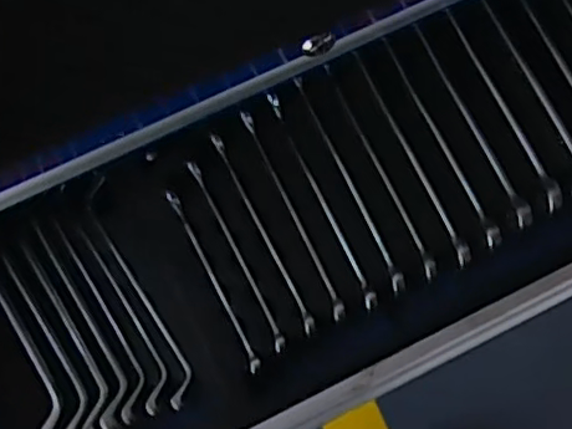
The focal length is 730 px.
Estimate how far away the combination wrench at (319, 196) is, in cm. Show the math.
Opposite edges: (267, 94), (335, 317)
Real size across the view ≈ 17.0 cm
Size in the image = sqrt((335 - 267)^2 + (317 - 94)^2) = 233 px
Depth = focal length * real size / size in the image = 730 * 17.0 / 233 = 53.3 cm
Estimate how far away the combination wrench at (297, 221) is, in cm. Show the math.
Opposite edges: (245, 111), (340, 316)
Real size across the view ≈ 16.4 cm
Size in the image = sqrt((340 - 245)^2 + (316 - 111)^2) = 226 px
Depth = focal length * real size / size in the image = 730 * 16.4 / 226 = 53.0 cm
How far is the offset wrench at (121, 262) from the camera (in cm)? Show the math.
Opposite edges: (91, 187), (183, 398)
Real size across the view ≈ 16.3 cm
Size in the image = sqrt((183 - 91)^2 + (398 - 187)^2) = 230 px
Depth = focal length * real size / size in the image = 730 * 16.3 / 230 = 51.7 cm
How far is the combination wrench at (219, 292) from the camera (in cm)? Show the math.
Opposite edges: (170, 191), (256, 370)
Real size across the view ≈ 14.2 cm
Size in the image = sqrt((256 - 170)^2 + (370 - 191)^2) = 199 px
Depth = focal length * real size / size in the image = 730 * 14.2 / 199 = 52.1 cm
